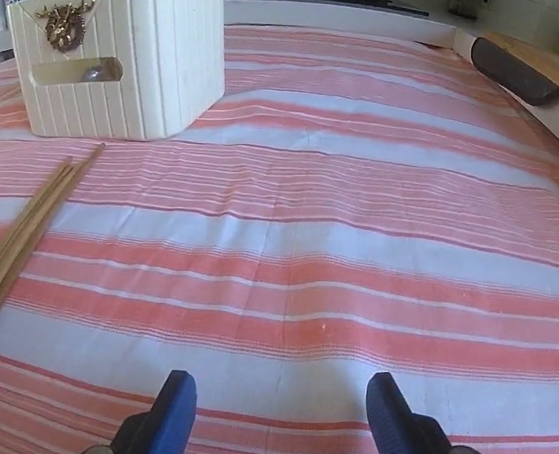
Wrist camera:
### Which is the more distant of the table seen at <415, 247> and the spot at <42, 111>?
The spot at <42, 111>.

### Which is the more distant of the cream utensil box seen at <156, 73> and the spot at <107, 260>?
The cream utensil box seen at <156, 73>.

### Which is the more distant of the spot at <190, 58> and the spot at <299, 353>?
The spot at <190, 58>.

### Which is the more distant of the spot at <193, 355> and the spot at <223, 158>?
The spot at <223, 158>.

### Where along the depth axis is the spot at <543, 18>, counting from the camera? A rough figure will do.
~64 cm.

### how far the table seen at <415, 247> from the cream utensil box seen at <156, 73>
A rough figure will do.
~20 cm.

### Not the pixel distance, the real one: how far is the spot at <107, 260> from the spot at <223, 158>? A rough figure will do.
~11 cm.

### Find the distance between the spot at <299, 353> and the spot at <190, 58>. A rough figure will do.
~23 cm.

